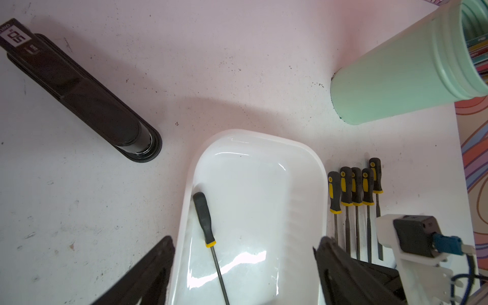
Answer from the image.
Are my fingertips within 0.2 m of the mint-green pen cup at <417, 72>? No.
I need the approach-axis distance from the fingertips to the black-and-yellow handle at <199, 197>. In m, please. 0.098 m.
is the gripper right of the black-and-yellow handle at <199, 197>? Yes.
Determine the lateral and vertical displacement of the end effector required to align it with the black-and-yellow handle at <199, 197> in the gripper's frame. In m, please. Left by 0.056 m, then down by 0.054 m.
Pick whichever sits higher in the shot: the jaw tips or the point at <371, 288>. The jaw tips.
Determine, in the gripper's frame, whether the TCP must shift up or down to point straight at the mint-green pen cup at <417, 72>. Up.
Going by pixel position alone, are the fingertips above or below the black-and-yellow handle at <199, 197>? Below.
